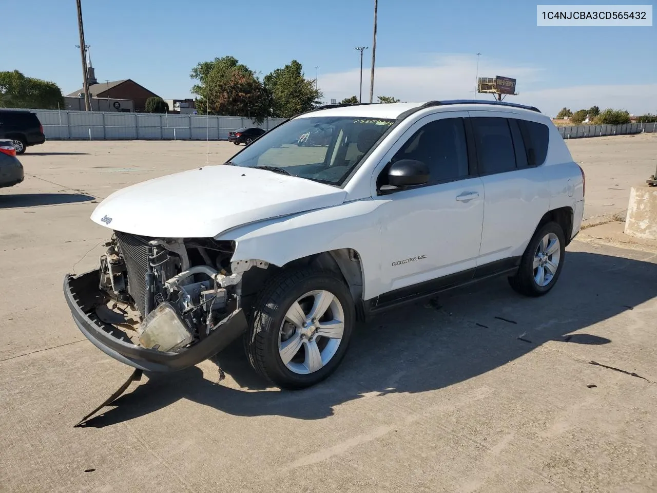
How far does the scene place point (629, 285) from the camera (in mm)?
6371

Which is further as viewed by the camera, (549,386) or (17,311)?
(17,311)

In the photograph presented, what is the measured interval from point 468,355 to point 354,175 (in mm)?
1726

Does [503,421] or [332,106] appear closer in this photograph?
[503,421]

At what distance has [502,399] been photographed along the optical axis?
3686mm

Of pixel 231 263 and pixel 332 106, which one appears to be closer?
pixel 231 263

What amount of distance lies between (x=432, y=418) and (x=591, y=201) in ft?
36.0

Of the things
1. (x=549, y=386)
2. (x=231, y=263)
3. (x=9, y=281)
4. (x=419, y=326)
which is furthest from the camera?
(x=9, y=281)

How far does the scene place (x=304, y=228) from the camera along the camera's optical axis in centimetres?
351

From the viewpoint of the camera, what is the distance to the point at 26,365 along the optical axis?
13.2ft

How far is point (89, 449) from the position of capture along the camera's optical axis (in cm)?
306

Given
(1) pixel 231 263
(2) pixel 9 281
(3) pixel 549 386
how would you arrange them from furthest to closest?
(2) pixel 9 281
(3) pixel 549 386
(1) pixel 231 263

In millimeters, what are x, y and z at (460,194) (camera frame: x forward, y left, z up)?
(4516, -1096, 432)

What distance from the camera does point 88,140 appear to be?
37625mm

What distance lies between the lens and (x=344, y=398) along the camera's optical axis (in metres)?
3.65

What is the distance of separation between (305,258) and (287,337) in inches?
21.7

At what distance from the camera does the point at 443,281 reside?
459 centimetres

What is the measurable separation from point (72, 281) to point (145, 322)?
3.68 feet

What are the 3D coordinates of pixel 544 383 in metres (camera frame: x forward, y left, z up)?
(3.92, -1.56, -0.99)

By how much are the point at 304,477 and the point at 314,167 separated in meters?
2.32

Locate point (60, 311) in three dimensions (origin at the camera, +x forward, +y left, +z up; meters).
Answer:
(5.06, 2.49, -0.60)

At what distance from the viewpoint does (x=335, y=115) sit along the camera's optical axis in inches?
190

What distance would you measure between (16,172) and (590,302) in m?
10.6
